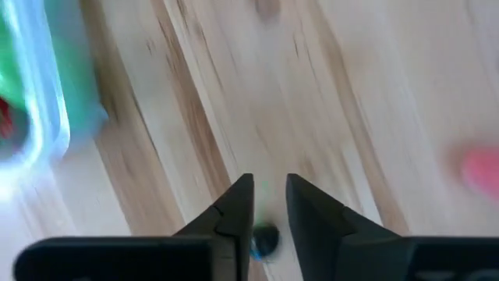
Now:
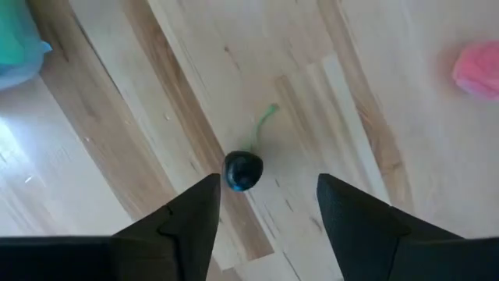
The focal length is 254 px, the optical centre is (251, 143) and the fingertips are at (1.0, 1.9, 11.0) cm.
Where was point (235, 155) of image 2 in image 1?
[256, 227]
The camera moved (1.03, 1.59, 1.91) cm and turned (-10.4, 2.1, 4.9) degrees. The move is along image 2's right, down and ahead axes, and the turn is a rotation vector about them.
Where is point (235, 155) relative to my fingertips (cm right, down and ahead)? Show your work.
Match in image 1: (256, 227)
Lens distortion: small
Without the rotation = (256, 227) rotated by (10.4, -2.1, -4.9) degrees = (252, 178)
Parallax in y = 178 - 155 = 23 px
Pixels from centre = 178 - 143 = 35 px
Depth = (focal length * move down - pixels from centre * move ahead) / parallax = (254 * 1.59 - 35 * 1.91) / 23 = (403.86 - 66.85) / 23 = 337.01 / 23 = 14.7 cm
Right of the camera = (x - centre x) * depth / focal length = (235 - 251) * 14.7 / 254 = -0.9 cm
Down from the camera = (y - centre y) * depth / focal length = (155 - 143) * 14.7 / 254 = 0.7 cm
Offset = (right, down, depth) - fingertips = (-0.9, 0.7, 14.7) - (1.0, 1.9, 11.0) = (-1.9, -1.2, 3.7) cm
Would closing now pinch that exact spot? no
